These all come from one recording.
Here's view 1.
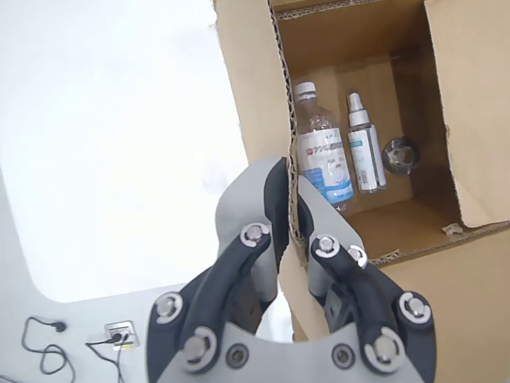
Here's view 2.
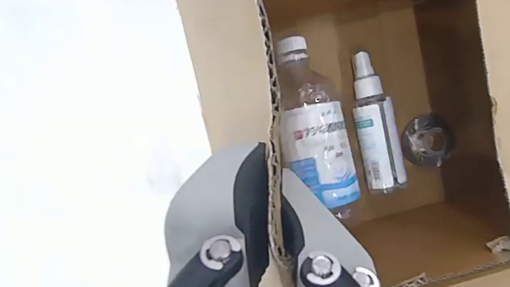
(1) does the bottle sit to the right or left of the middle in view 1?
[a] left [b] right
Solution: b
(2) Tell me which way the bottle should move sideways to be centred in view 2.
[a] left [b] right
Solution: a
